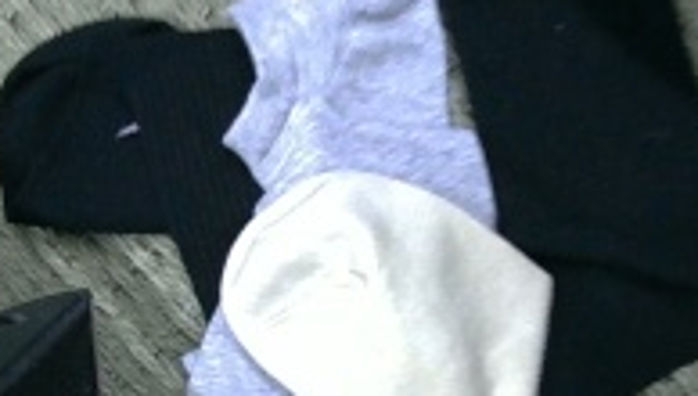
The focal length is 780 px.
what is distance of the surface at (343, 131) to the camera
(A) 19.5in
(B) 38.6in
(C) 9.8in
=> C
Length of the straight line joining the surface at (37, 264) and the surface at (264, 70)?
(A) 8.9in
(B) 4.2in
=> B
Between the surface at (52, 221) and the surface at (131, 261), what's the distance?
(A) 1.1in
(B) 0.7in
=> A
